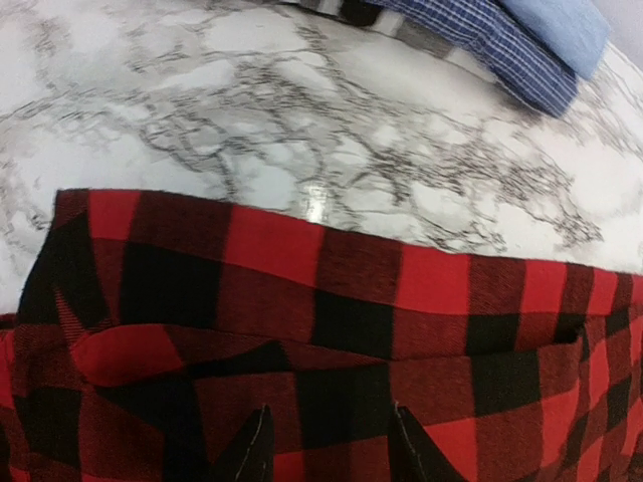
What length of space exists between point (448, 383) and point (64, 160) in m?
0.211

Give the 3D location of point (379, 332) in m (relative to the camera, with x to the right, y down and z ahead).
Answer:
(0.022, 0.036, 0.139)

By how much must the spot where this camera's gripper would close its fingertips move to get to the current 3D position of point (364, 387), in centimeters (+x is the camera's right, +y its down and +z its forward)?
(1.4, 0.3, 3.5)

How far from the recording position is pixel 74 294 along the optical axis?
10.1 cm

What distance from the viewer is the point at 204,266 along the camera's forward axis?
11.9 centimetres

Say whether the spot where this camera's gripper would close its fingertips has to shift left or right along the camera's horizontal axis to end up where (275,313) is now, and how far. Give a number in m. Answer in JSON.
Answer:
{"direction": "left", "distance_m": 0.021}

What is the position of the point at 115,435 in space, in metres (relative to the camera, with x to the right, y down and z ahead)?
(-0.089, 0.079, 0.108)

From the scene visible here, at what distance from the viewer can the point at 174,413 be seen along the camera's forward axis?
0.112 m

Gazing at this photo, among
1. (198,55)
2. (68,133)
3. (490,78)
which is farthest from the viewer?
(490,78)

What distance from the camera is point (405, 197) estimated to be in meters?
0.169

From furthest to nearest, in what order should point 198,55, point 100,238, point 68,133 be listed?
point 198,55 → point 68,133 → point 100,238

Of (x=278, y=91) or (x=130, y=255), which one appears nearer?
(x=130, y=255)

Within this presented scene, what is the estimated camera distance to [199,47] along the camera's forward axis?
155 millimetres

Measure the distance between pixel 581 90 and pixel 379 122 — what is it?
0.244 m

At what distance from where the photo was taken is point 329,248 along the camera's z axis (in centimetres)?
14.0

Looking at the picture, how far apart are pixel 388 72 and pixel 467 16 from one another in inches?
2.31

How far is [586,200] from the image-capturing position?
0.694 feet

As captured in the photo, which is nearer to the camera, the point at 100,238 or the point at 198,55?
the point at 100,238

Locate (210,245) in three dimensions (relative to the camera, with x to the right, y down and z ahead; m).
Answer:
(-0.044, -0.001, 0.122)

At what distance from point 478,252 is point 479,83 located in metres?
0.120

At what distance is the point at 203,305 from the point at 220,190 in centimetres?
5.6

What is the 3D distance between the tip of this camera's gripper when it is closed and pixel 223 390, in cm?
4.6

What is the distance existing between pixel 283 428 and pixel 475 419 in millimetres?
84

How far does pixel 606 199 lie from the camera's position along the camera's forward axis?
0.221 m

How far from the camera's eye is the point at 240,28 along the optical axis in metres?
0.163

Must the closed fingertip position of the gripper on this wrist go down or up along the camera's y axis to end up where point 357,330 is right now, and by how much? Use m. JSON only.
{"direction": "up", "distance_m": 0.019}

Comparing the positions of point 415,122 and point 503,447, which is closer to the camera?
point 503,447
